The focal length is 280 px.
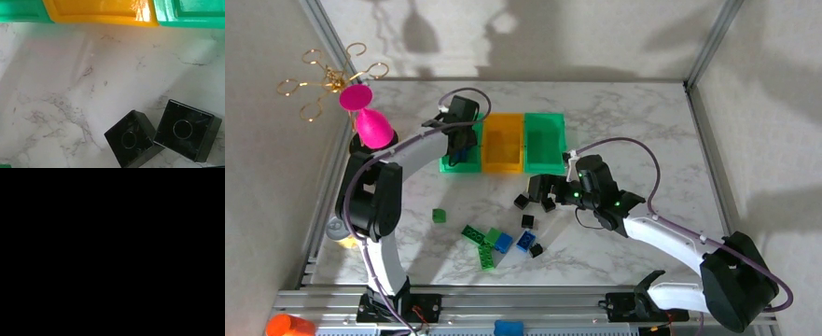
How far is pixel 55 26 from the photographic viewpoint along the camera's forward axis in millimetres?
327

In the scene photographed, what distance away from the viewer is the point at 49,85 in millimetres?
307

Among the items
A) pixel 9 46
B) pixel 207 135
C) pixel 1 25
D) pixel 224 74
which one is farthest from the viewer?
pixel 1 25

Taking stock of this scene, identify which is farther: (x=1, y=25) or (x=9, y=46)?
(x=1, y=25)

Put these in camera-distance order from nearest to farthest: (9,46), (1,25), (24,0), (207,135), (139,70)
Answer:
(207,135)
(139,70)
(24,0)
(9,46)
(1,25)

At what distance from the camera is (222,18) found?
17.9 cm

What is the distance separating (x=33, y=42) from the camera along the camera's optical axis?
1.125 feet

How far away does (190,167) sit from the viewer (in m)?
0.20

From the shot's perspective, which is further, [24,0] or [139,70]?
[24,0]

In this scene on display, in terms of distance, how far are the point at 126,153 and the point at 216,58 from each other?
9.5 centimetres

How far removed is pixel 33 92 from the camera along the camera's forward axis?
0.32 metres

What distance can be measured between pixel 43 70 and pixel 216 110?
194 mm

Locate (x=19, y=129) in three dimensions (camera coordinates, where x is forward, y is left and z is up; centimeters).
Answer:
(31.9, 10.8, -5.3)

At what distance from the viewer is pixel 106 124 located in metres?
0.25

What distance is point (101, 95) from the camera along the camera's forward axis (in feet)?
0.86

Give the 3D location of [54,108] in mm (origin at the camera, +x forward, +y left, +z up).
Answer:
(294, 61, -26)

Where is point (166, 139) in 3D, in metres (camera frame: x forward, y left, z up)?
(0.194, -0.035, -0.037)

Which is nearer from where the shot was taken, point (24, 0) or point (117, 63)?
point (117, 63)

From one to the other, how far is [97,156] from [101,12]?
0.13 meters

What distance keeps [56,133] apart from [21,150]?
0.06 m

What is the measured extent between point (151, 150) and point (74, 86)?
114 mm

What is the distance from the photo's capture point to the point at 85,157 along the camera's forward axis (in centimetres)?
25.6
